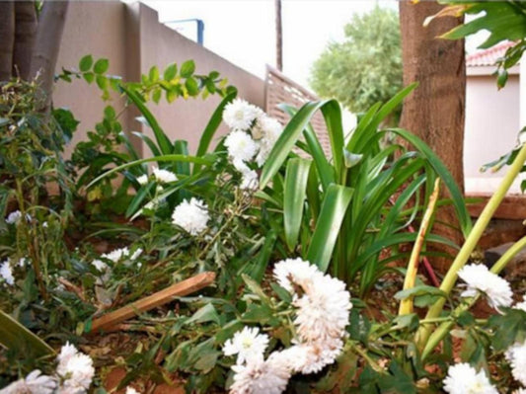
farther from camera: the plant stalk seen at (x=417, y=250) or the broad strap-like green leaf seen at (x=156, y=160)? The broad strap-like green leaf
What's the wood splinter's width? ~0.02 m
What's the end-to-end length of the plant stalk seen at (x=417, y=250)? ~0.25 m
What's the as-the-crow-flies distance from the plant stalk seen at (x=417, y=250) to the wood splinter seen at (x=152, y=301)? ~0.47 m
